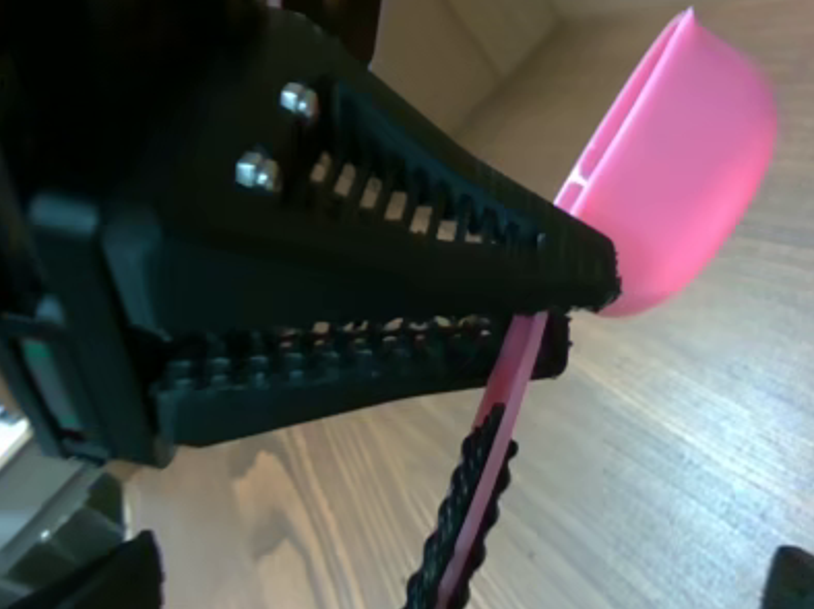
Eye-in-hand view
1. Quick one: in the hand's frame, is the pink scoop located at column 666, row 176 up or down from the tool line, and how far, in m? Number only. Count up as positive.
0.043
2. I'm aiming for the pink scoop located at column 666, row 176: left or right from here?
right
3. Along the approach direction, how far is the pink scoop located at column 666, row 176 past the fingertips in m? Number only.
0.064
